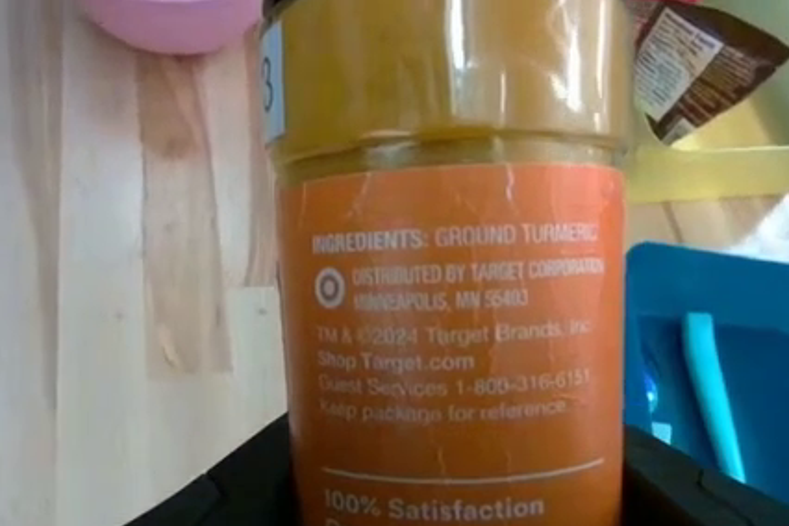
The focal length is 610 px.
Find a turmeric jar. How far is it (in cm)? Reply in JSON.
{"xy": [449, 97], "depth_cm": 5.9}
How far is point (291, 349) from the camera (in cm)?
7.3
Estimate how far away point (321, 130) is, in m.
0.064
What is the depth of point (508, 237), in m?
0.061
